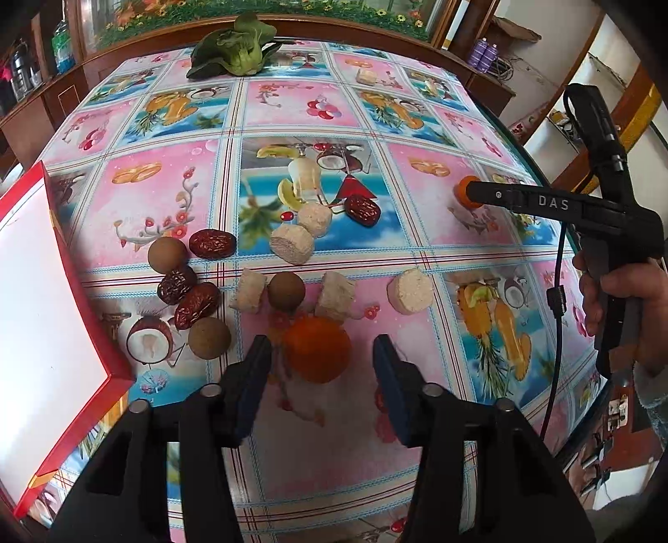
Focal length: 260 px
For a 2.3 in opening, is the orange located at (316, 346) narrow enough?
yes

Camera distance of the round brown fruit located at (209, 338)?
5 in

